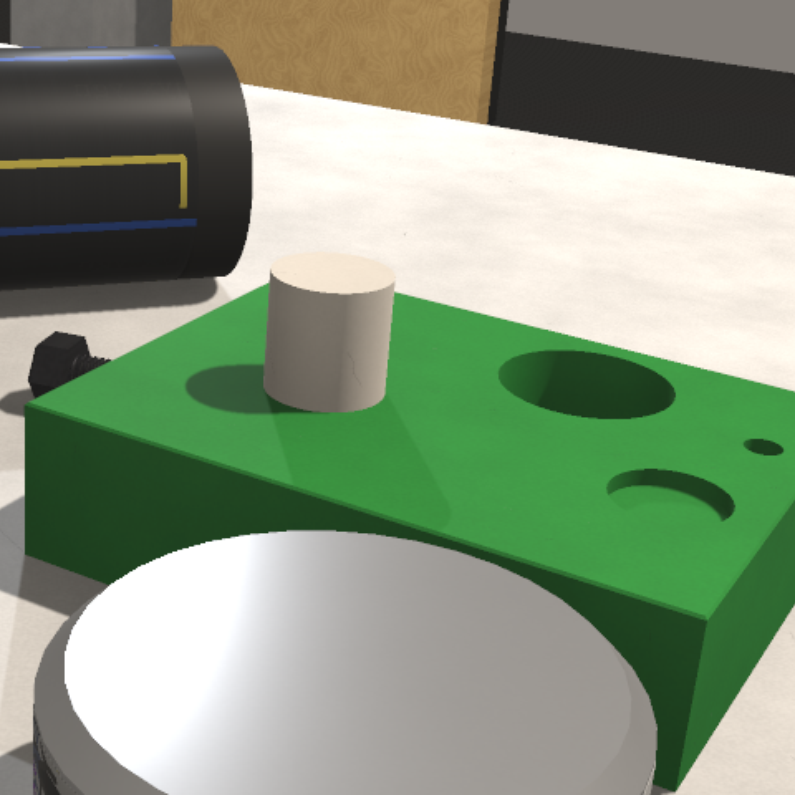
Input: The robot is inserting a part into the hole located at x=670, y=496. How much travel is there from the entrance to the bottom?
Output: 3 mm
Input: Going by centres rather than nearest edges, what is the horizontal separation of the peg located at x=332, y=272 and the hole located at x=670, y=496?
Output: 72 mm
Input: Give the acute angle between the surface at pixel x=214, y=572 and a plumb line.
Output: 90°
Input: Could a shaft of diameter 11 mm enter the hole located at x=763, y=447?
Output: No
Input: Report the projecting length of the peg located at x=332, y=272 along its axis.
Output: 24 mm
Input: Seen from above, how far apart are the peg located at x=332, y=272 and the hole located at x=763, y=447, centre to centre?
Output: 84 mm
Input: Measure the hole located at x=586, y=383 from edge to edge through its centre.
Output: 35 mm
